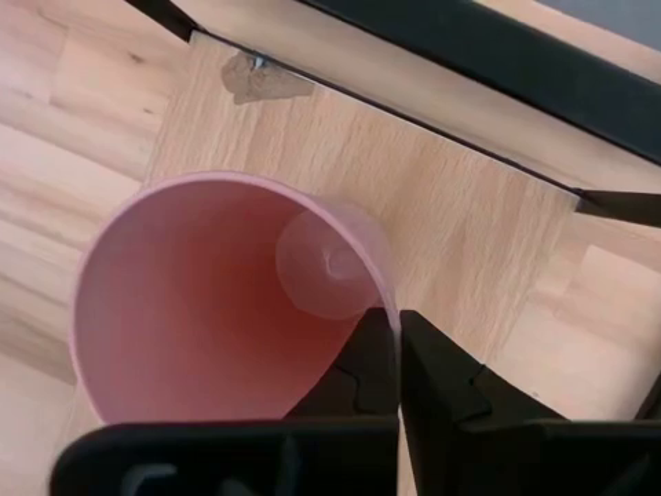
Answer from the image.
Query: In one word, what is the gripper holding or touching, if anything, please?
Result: Cup
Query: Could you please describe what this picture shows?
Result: A pink cup is seen from above at a black gripper, over a light wooden surface with a black-edged frame or rack nearby.
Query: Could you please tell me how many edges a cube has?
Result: A cube has 12 edges.
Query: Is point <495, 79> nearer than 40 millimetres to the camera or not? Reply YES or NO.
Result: NO.
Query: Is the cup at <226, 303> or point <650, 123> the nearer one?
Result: point <650, 123>
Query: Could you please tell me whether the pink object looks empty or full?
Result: It looks empty.
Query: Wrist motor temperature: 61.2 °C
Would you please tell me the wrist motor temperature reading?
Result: The wrist motor temperature is 61.2 °C.
